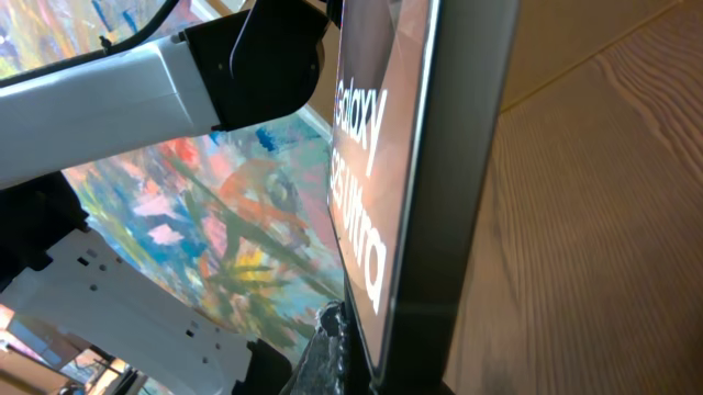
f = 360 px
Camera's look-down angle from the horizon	19°
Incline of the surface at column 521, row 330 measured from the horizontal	0°
